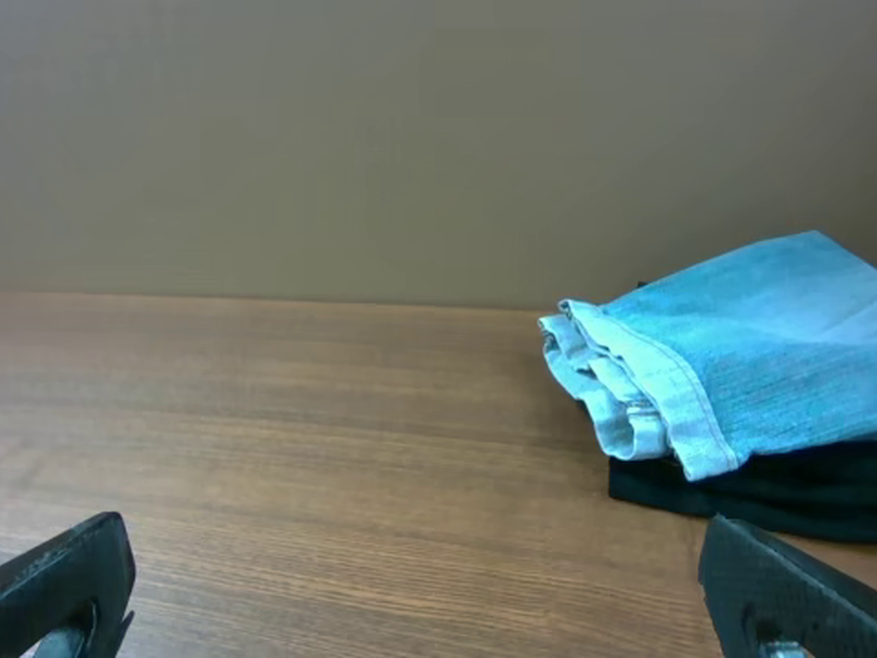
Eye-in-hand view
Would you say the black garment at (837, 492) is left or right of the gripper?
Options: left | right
right
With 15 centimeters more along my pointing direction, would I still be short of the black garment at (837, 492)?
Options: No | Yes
Yes
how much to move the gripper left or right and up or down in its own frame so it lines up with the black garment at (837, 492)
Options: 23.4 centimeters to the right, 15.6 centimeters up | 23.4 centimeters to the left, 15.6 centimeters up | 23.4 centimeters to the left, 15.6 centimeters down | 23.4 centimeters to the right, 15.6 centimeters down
23.4 centimeters to the right, 15.6 centimeters down
